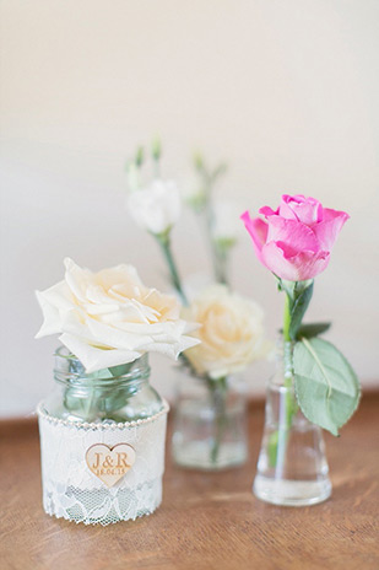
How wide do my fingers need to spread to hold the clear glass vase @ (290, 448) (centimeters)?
3.9 centimeters

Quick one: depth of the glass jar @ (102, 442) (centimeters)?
61.6 centimeters

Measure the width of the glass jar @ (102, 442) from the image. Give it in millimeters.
70 millimeters

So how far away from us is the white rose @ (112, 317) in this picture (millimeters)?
600 millimeters

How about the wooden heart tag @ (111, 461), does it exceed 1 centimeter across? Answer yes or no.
Yes

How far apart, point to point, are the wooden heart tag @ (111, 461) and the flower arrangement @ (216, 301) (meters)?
0.134 meters

